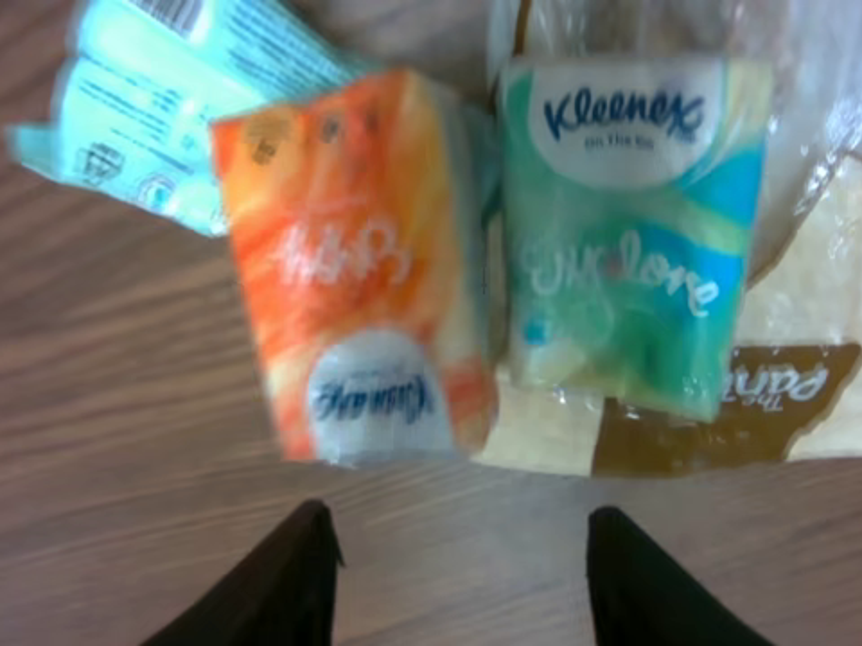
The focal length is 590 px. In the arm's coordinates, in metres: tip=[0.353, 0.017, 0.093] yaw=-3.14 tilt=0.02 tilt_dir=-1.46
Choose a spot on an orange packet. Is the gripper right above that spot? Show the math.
Orange packet: at (343, 169)
Spot straight below the gripper: (476, 449)
Error right in the image ~ -0.026 m
Error up in the image ~ 0.052 m
Image right, in the arm's axes = (cos(yaw), sin(yaw)) = (cos(-3.14), sin(-3.14)) = (-1.000, -0.002)
Image up, in the arm's axes = (-sin(yaw), cos(yaw)) = (0.002, -1.000)
Move = error right * image right + error up * image up = -0.026 * (-1.000, -0.002) + 0.052 * (0.002, -1.000) = (0.026, -0.052) m
Goal = tip + move = (0.353, 0.017) + (0.026, -0.052) = (0.379, -0.035) m
Length of the move = sqrt(0.026**2 + (-0.052)**2) = 0.058 m
Lined up (within 0.02 m)? 0.058 >= 0.02, so no
